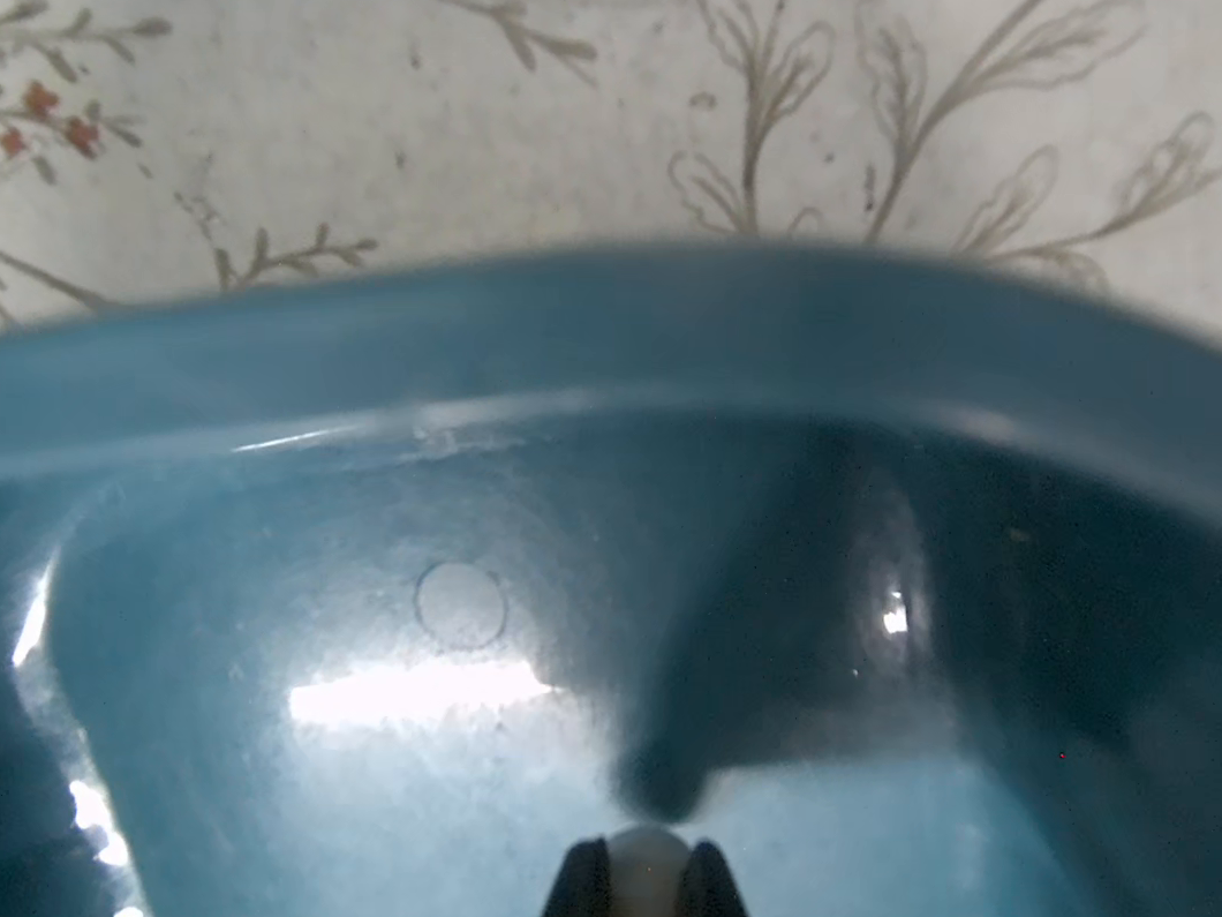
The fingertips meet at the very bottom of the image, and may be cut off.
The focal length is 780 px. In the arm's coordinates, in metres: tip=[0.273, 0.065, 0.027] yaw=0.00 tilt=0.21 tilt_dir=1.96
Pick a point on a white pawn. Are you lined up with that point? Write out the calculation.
White pawn: pixel (646, 849)
Spot straight below the gripper: (640, 888)
Gap right in the picture ≈ 0.000 m
Gap up in the picture ≈ 0.003 m
Picture right, in the arm's axes = (cos(yaw), sin(yaw)) = (cos(0.00), sin(0.00)) = (1.000, 0.000)
Picture up, in the arm's axes = (-sin(yaw), cos(yaw)) = (0.000, 1.000)
Move = gap right * picture right + gap up * picture up = 0.000 * (1.000, 0.000) + 0.003 * (0.000, 1.000) = (0.000, 0.003) m
New position = tip + move = (0.273, 0.065) + (0.000, 0.003) = (0.273, 0.068) m
Length of the move = sqrt(0.000^2 + 0.003^2) = 0.003 m
Lined up (within 0.02 m)? 0.003 < 0.02, so yes
